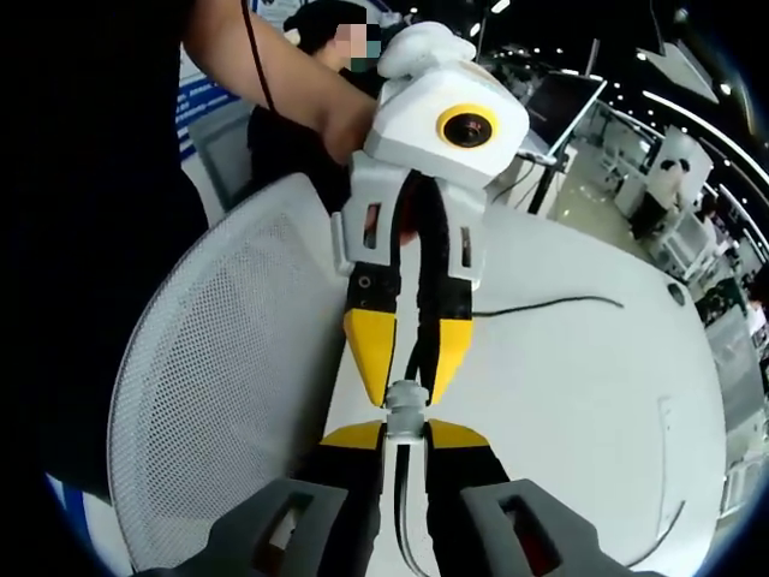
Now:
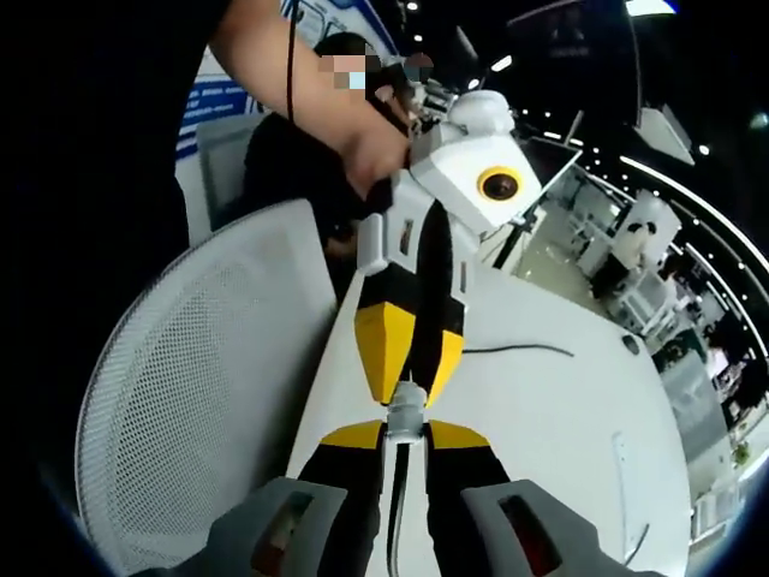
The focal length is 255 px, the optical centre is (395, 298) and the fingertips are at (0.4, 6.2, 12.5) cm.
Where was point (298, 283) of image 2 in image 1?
[309, 261]
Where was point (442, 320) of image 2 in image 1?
[439, 307]
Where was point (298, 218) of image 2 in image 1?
[297, 193]
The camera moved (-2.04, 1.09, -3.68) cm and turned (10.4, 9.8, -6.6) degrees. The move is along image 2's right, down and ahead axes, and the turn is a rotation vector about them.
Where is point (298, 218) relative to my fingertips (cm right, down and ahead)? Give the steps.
Same point in image 1: (297, 193)
Lens distortion: noticeable, but triangulation still works here
Without the rotation = (297, 193) rotated by (-10.4, -9.8, 6.6) degrees = (262, 225)
Disparity in x = 262 - 298 = -36 px
Pixels from centre = 262 - 395 = -133 px
Depth = (focal length * move right - pixels from centre * move ahead) / disparity = (255 * (-2.04) - (-133) * (-3.68)) / (-36) = (-520.2 - 489.44) / (-36) = -1009.64 / (-36) = 28.0 cm
Right of the camera ≈ -11.7 cm
Down from the camera ≈ -9.7 cm
From the fingertips = (right, down, depth) - fingertips = (-11.7, -9.7, 28.0) - (0.4, 6.2, 12.5) = (-12.1, -15.9, 15.5) cm
Between the fingers? no
